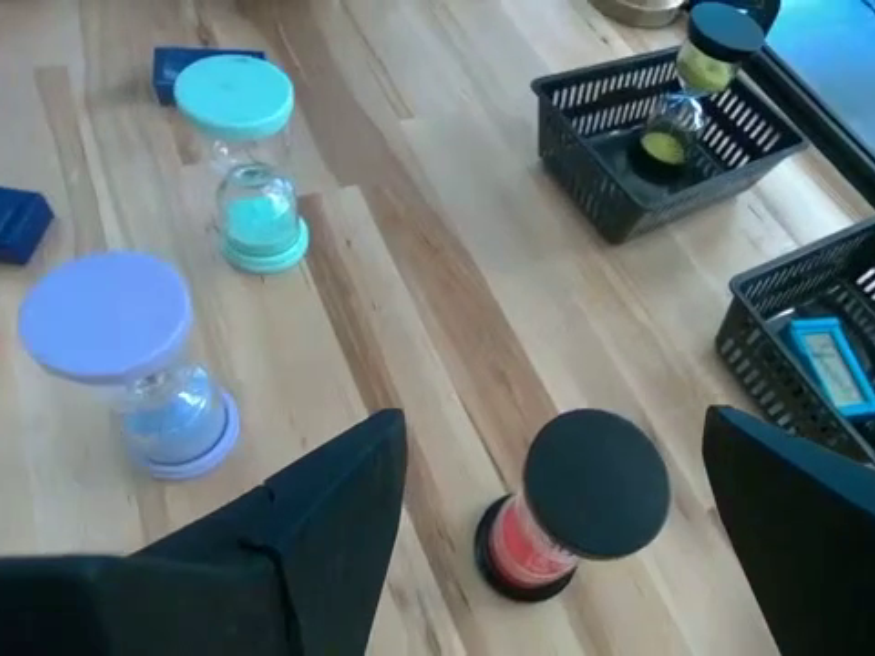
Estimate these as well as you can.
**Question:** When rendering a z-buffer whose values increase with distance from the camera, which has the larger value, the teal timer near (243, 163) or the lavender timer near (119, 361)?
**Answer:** the teal timer

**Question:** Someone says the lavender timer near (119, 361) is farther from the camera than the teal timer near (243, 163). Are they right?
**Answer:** no

